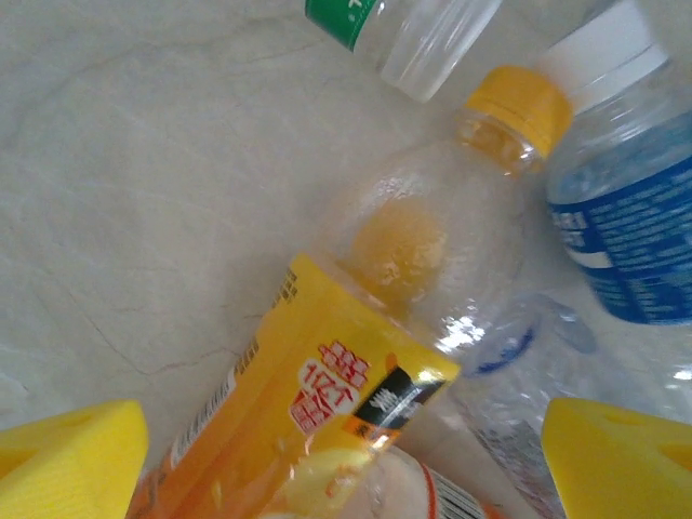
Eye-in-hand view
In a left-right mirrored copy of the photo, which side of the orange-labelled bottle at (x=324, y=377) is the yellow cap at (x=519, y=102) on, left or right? left
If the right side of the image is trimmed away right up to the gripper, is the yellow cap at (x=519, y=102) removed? yes
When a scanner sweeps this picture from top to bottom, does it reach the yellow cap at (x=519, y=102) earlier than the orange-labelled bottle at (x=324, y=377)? yes
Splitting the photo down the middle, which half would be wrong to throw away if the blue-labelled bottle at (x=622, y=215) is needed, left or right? right
